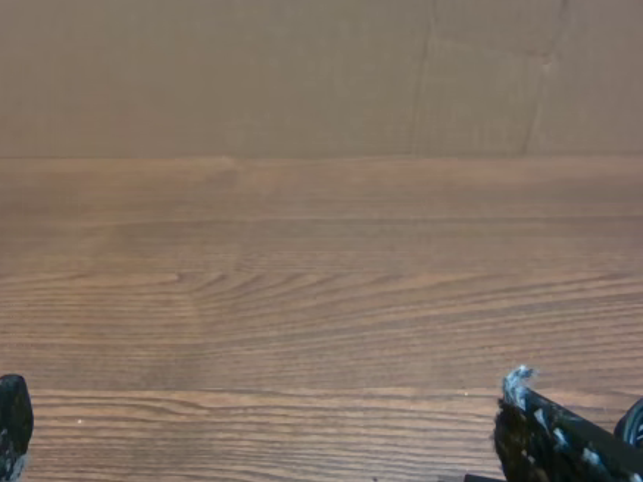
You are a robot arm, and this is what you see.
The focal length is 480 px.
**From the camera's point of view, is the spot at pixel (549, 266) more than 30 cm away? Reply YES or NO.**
YES

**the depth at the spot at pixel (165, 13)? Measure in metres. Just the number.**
0.509

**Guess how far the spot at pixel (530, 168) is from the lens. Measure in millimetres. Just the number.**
596

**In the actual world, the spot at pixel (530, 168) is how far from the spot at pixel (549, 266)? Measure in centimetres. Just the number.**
21.3

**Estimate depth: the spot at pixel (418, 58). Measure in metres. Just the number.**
0.562

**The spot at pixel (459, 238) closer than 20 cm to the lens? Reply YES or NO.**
NO

